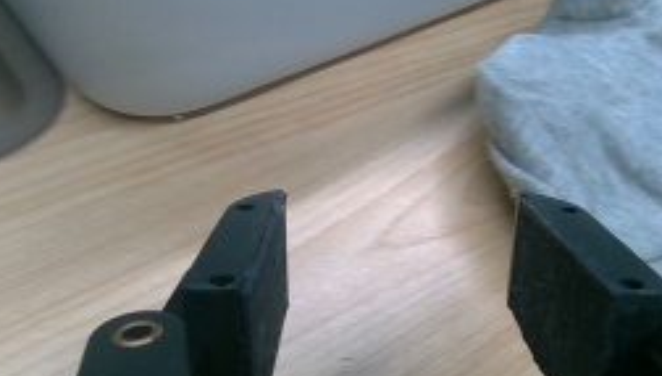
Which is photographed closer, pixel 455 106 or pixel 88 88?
pixel 88 88

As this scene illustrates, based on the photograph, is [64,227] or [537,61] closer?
[64,227]

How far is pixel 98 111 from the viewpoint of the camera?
6.68 inches

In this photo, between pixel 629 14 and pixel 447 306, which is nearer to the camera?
pixel 447 306

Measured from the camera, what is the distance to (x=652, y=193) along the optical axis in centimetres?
15.3

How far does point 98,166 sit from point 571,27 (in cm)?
16.2

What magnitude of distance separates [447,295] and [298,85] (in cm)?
8.6

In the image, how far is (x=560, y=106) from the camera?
15.7 centimetres

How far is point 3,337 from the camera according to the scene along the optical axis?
4.79 inches

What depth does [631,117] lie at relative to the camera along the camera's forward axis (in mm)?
168

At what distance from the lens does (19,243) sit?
5.41 inches

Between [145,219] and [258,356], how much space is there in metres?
0.08

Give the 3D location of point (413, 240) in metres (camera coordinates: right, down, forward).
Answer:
(0.022, 0.014, 0.150)

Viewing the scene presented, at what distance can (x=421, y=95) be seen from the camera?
191 mm

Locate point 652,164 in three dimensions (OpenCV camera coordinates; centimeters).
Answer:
(9.0, -0.7, 15.6)

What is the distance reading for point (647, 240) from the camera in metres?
0.14

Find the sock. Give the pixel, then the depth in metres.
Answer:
[642,127], 0.166 metres
